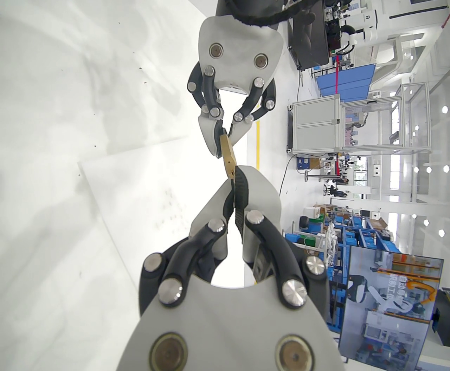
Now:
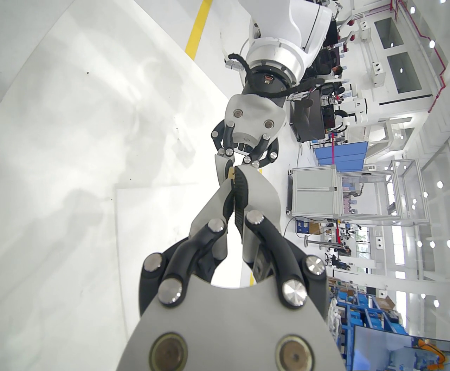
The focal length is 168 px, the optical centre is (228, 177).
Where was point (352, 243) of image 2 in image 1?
[350, 173]
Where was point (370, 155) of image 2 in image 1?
[376, 80]
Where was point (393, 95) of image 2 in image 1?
[406, 6]
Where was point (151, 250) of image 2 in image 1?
[144, 218]
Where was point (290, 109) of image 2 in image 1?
[288, 29]
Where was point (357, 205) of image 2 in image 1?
[358, 136]
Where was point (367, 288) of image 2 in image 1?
[361, 211]
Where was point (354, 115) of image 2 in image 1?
[362, 31]
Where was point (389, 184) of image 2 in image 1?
[394, 112]
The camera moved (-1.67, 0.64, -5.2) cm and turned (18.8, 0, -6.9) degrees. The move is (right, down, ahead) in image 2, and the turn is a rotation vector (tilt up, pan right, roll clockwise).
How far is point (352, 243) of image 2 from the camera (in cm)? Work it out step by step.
Same point in image 1: (350, 173)
Lens distortion: small
With the camera's turn undone = (350, 173) rotated by (-18.8, 0, 6.9) degrees = (354, 246)
Disparity in y = 246 - 243 = 3 px, too small to triangulate
Depth by eye ≈ 609.2 cm
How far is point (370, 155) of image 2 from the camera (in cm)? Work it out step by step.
Same point in image 1: (376, 80)
Lens distortion: too large to triangulate
Depth by eye ≈ 775.7 cm
